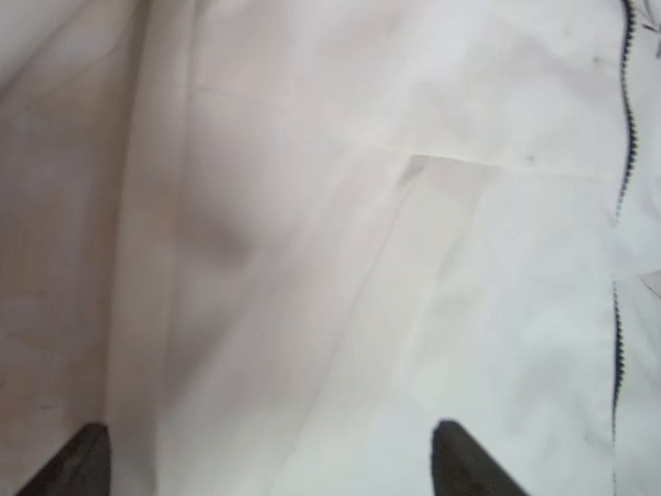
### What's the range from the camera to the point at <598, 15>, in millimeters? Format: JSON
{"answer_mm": 227}

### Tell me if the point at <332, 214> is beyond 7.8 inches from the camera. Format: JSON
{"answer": false}

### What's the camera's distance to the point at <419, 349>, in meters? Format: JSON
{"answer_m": 0.173}

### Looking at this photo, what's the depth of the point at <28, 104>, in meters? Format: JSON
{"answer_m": 0.096}

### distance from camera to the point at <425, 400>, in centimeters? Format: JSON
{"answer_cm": 17.5}

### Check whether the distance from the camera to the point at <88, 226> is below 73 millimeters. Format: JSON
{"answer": false}

